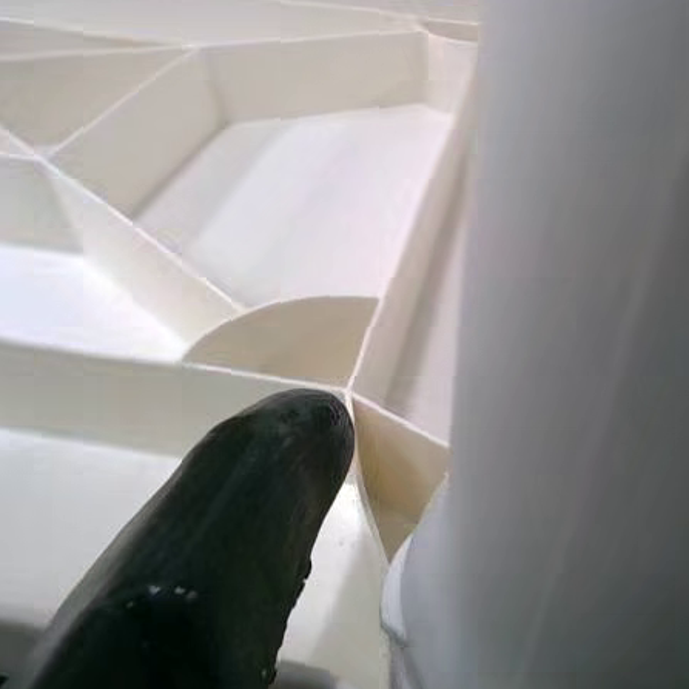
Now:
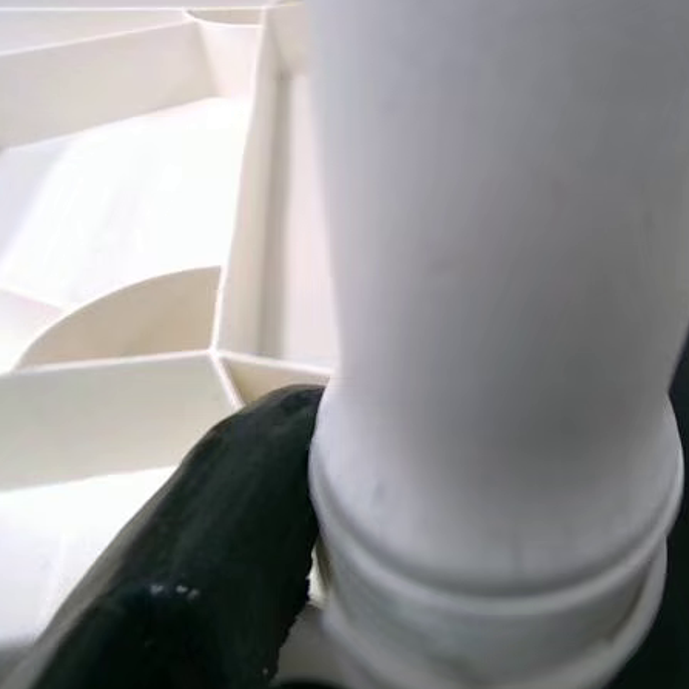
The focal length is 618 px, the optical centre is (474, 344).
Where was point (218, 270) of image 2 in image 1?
[375, 302]
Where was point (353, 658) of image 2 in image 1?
out of view
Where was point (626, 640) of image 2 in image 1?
out of view
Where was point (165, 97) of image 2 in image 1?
[377, 98]
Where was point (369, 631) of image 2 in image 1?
out of view
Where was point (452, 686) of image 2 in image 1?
out of view
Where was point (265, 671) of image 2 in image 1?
on the gripper
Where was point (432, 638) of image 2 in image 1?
out of view
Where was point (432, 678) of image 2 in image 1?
out of view
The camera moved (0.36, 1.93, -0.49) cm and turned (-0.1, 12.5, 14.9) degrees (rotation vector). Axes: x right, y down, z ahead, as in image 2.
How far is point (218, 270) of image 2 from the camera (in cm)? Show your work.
In image 1: (375, 302)
Lens distortion: small
With the camera's turn undone = (375, 302) rotated by (0.1, -12.5, -14.9) degrees = (223, 345)
Shift in y = 345 - 270 = 75 px
Pixels from centre = 345 - 344 = 1 px
Depth = (focal length · move down - pixels from centre · move ahead) / shift = (618 · 1.93 - 1 · (-0.49)) / 75 = (1192.74 - (-0.49)) / 75 = 1193.23 / 75 = 15.9 cm
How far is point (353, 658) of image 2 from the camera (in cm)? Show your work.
In image 1: out of view, so can't triangulate
Estimated depth ≈ 7.3 cm
